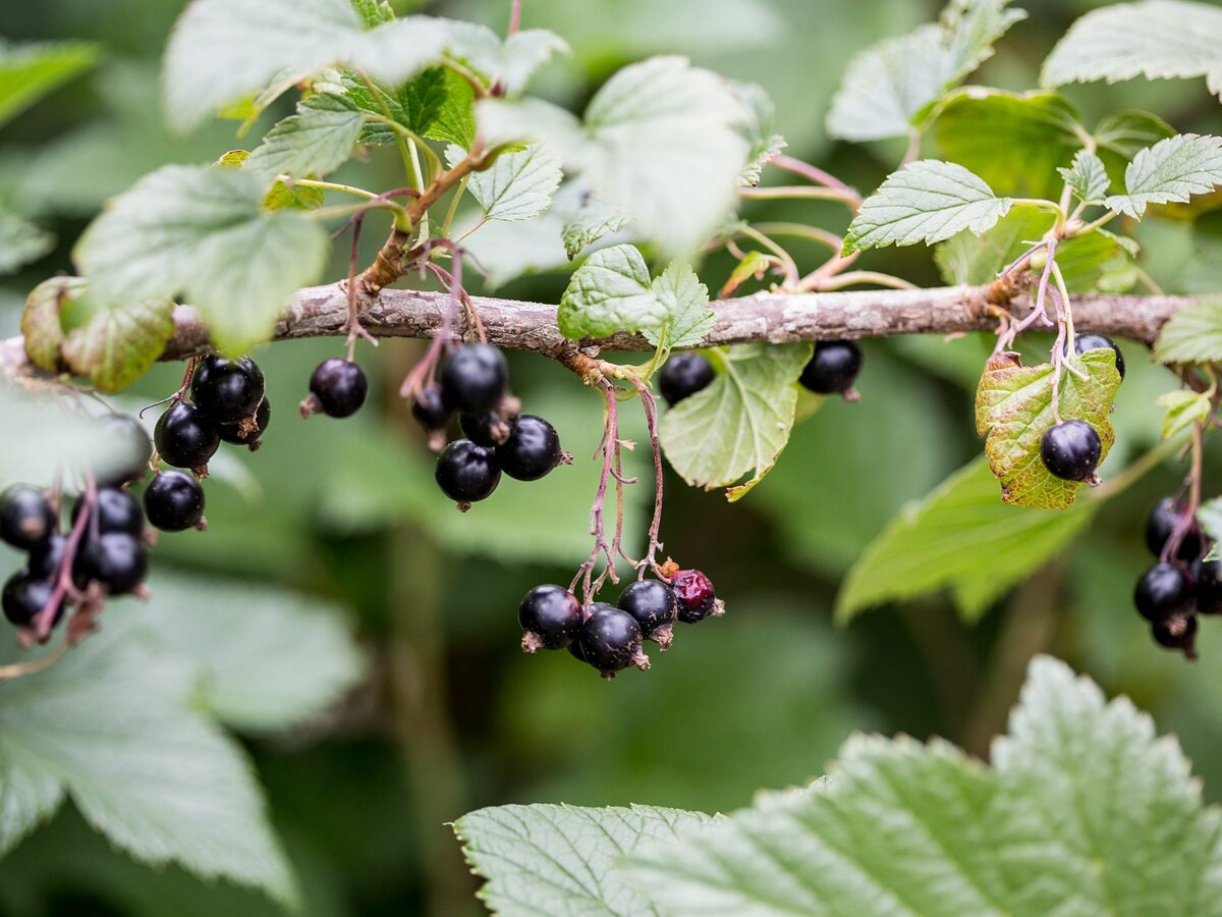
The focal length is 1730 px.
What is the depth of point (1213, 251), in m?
0.309
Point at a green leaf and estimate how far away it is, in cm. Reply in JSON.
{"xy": [958, 546], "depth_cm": 35.1}
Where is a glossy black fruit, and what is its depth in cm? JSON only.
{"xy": [611, 640], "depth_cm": 25.2}
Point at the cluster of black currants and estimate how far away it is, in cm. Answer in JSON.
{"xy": [616, 624], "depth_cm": 25.2}
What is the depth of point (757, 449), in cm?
28.0
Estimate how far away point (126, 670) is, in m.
0.398
